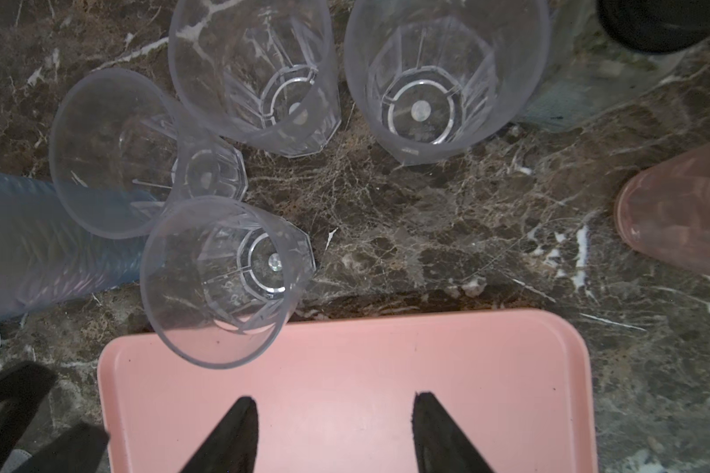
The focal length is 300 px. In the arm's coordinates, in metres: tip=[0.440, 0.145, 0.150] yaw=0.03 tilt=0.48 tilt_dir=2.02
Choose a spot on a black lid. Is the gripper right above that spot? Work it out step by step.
Black lid: at (655, 15)
Going straight down, the gripper lands at: (370, 305)
Offset right in the picture ≈ 0.106 m
Offset up in the picture ≈ 0.121 m
Picture right, in the arm's axes = (cos(yaw), sin(yaw)) = (cos(0.03), sin(0.03)) = (1.000, 0.030)
Picture up, in the arm's axes = (-sin(yaw), cos(yaw)) = (-0.030, 1.000)
Move = offset right * picture right + offset up * picture up = 0.106 * (1.000, 0.030) + 0.121 * (-0.030, 1.000) = (0.102, 0.124) m
New position = tip + move = (0.440, 0.145) + (0.102, 0.124) = (0.542, 0.269) m
Length of the move = sqrt(0.102^2 + 0.124^2) = 0.161 m
Lined up (within 0.02 m)? 0.161 >= 0.02, so no
